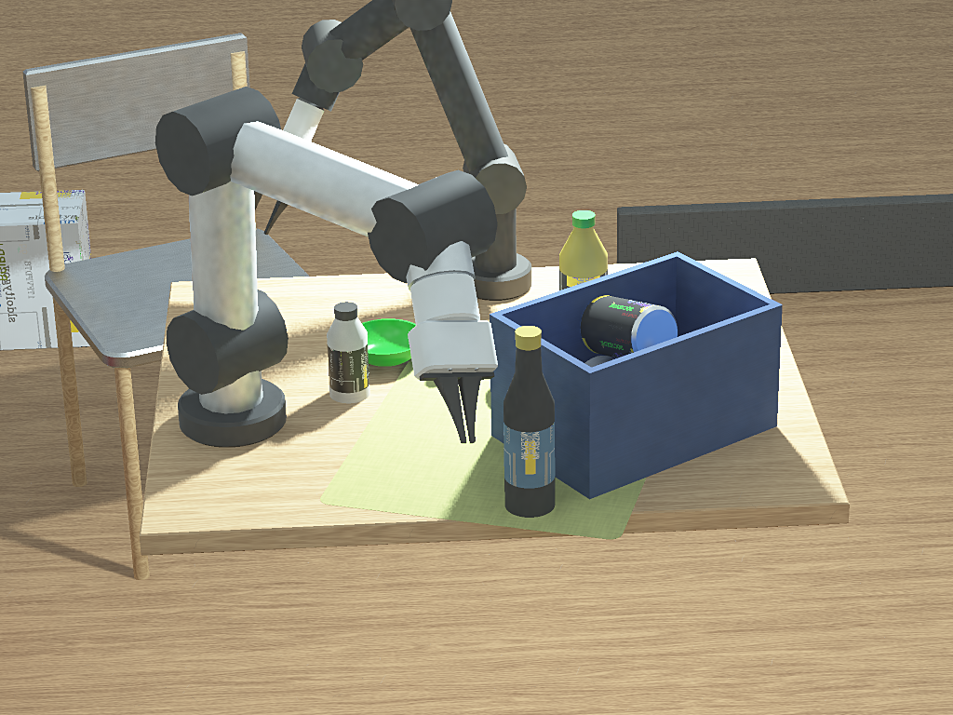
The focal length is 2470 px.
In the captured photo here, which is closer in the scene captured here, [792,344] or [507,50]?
[792,344]

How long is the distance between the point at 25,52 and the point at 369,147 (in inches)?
49.72

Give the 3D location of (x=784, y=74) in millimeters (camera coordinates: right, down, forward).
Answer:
(840, -771, 6733)

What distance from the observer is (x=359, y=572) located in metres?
4.486

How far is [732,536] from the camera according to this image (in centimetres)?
457.3

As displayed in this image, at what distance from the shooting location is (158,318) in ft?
14.397

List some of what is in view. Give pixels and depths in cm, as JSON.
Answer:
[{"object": "bottle", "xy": [347, 356], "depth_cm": 315.4}]

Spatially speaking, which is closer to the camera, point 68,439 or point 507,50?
point 68,439

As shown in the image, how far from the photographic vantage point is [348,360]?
3.157 meters

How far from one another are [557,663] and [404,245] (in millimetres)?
1532

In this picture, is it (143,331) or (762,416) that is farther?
(143,331)

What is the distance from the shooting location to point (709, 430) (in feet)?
9.961

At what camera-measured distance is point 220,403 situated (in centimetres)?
308.8

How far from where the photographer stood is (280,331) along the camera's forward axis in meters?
3.082

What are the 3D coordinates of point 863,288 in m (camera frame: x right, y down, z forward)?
(0.863, -0.155, 5.501)

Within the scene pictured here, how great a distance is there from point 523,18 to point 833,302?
2.045m

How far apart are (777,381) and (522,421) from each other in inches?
15.38

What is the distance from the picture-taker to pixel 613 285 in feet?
10.224
